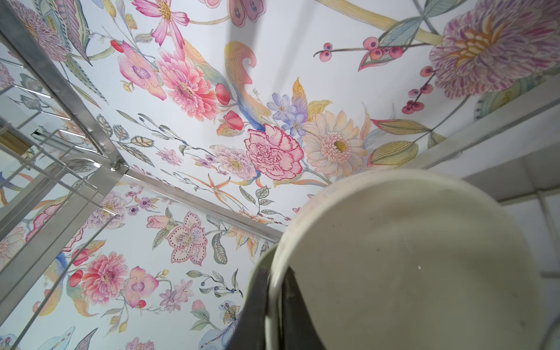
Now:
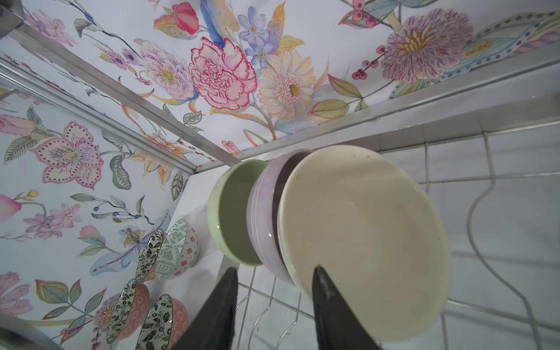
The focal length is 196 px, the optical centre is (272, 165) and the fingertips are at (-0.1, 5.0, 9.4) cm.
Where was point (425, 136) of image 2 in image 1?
[533, 178]
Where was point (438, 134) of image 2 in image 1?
[555, 172]
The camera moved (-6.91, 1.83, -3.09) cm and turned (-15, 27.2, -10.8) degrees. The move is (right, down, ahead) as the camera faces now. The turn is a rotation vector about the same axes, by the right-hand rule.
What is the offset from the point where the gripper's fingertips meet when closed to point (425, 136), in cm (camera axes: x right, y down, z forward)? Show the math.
Same point in image 1: (533, 178)
Lens distortion: small
Corrected for the turn = (533, 178) rotated by (15, -27.2, 10.8) degrees = (366, 156)
Shift in x = 366 - 425 = -59 px
Pixels from centre = 366 - 272 = 94 px
Depth = (focal length · move right - pixels from centre · move ahead) / shift = (196 · (-6.91) - 94 · (-3.09)) / (-59) = (-1354.36 - (-290.46)) / (-59) = -1063.9 / (-59) = 18.0 cm
Right of the camera ≈ 14.1 cm
Down from the camera ≈ -2.5 cm
Offset = (right, down, depth) - fingertips = (14.1, -2.5, 18.0) - (-0.1, 5.0, 9.4) = (14.2, -7.5, 8.6) cm
Between the fingers? no
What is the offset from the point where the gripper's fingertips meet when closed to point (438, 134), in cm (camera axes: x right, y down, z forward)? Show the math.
Same point in image 1: (555, 172)
Lens distortion: small
Corrected for the turn = (555, 172) rotated by (15, -27.2, 10.8) degrees = (377, 154)
Shift in x = 377 - 438 = -61 px
Pixels from centre = 377 - 272 = 105 px
Depth = (focal length · move right - pixels from centre · move ahead) / shift = (196 · (-6.91) - 105 · (-3.09)) / (-61) = (-1354.36 - (-324.45)) / (-61) = -1029.91 / (-61) = 16.9 cm
Right of the camera ≈ 14.4 cm
Down from the camera ≈ -2.5 cm
Offset = (right, down, depth) - fingertips = (14.4, -2.5, 16.9) - (-0.1, 5.0, 9.4) = (14.5, -7.5, 7.5) cm
Between the fingers? no
